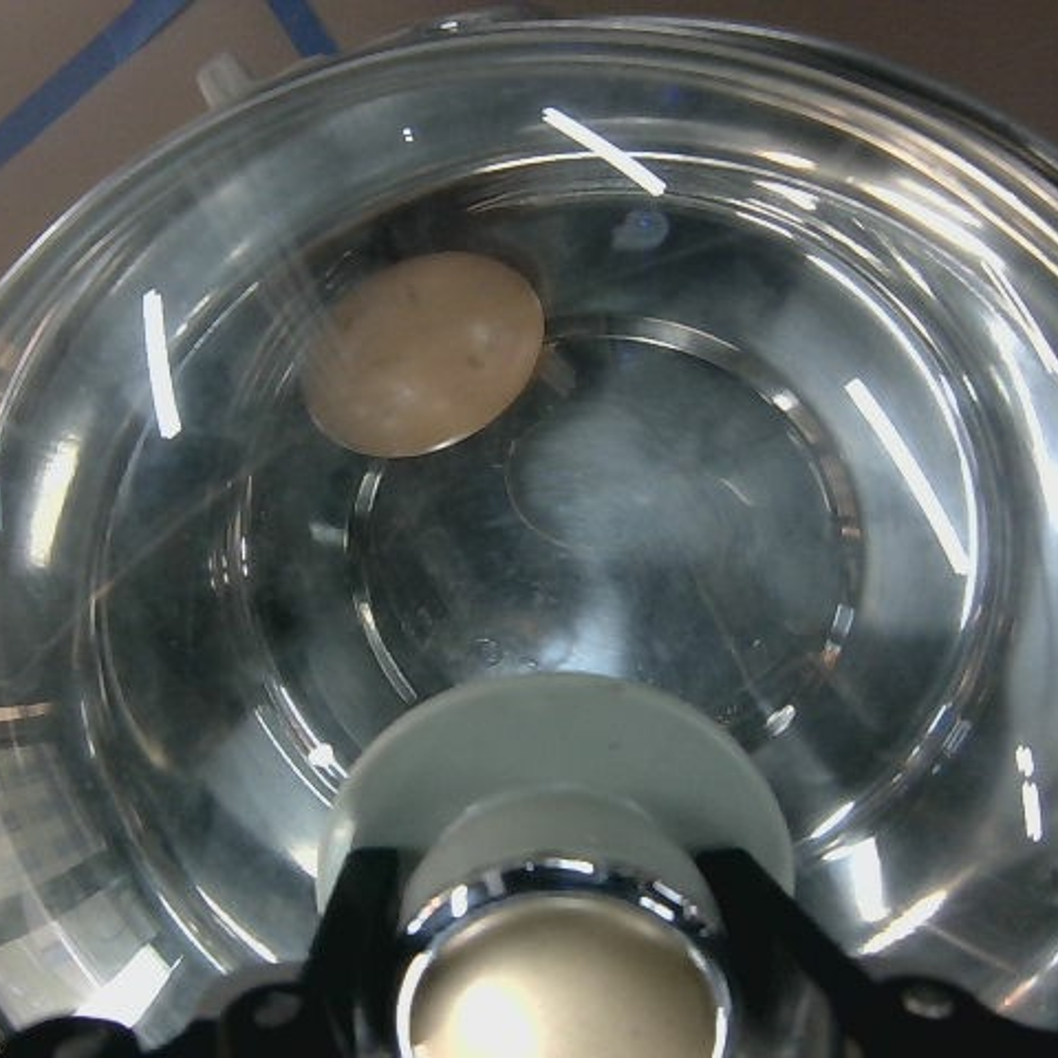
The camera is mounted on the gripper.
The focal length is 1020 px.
If the arm picks up objects in order from the right of the image to the left, which does it grab first, the lid or the egg located at <430, 347>?
A. the lid
B. the egg

A. the lid

If the robot pushed the lid sideways toward the egg located at <430, 347>, would it push to the right or left, as seen by the camera?
A. right
B. left

B. left

